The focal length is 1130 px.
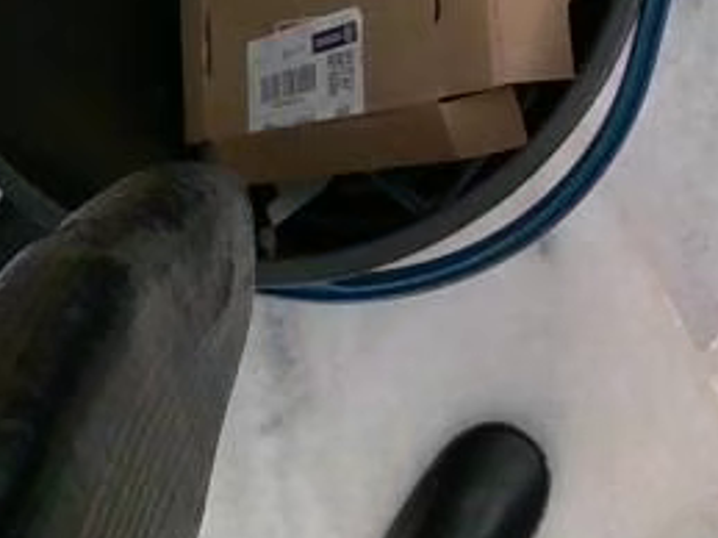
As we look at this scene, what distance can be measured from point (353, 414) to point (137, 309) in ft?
2.00

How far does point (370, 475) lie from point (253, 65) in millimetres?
253

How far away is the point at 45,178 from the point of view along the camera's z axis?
462mm

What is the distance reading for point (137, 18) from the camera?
23.41 inches

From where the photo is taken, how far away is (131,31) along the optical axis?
1.950 feet

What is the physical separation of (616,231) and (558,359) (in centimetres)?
8.3

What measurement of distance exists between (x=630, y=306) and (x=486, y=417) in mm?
107

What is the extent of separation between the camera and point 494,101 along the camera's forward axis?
456 mm

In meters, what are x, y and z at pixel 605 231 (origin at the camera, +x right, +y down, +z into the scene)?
(0.146, -0.023, 0.660)

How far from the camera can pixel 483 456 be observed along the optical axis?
64.9 cm

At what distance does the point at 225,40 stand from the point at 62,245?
1.736 feet

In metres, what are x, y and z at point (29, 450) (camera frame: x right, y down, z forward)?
(-0.018, 0.010, 0.064)

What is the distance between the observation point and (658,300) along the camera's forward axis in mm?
657

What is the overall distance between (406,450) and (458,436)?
0.03m

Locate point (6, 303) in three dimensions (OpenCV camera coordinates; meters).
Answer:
(-0.022, 0.002, 0.073)

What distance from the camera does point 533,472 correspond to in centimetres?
64.5

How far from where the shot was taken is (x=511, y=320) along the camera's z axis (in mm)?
668

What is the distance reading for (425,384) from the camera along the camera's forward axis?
672 millimetres
